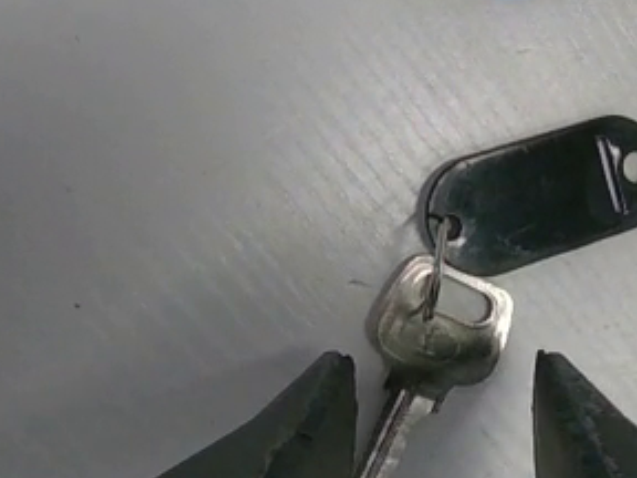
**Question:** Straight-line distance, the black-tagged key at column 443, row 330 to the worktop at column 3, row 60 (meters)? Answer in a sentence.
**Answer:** Going straight from the black-tagged key at column 443, row 330 to the worktop at column 3, row 60 covers 0.085 m.

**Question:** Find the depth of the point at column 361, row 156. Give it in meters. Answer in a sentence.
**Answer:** Relative to the camera, the point at column 361, row 156 sits at a depth of 0.152 m.

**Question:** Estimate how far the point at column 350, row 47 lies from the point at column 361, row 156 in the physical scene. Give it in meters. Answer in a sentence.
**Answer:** The real-world distance between the point at column 361, row 156 and the point at column 350, row 47 is approximately 0.019 m.

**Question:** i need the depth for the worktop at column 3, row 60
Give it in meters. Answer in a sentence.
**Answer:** Measured from the camera, the worktop at column 3, row 60 is 0.145 m away.

